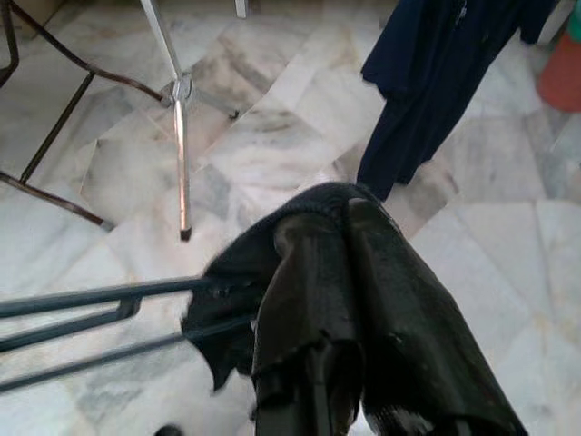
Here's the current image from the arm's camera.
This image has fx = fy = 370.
Prompt: Tell me the distance from the viewpoint to point <322, 104>. (Unit: mm)
Response: 1162

Prompt: Say the depth of point <152, 97>. (Unit: mm)
Response: 1189

Prompt: Does the gap between the lens and the cloth near <300, 204> exceed 45mm?
Response: Yes.

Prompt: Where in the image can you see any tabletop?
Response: Not found.

